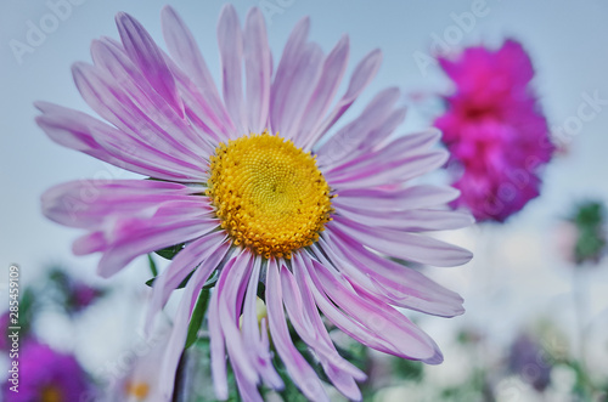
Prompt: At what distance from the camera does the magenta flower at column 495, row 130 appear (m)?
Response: 0.297

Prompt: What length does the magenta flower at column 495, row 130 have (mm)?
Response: 60

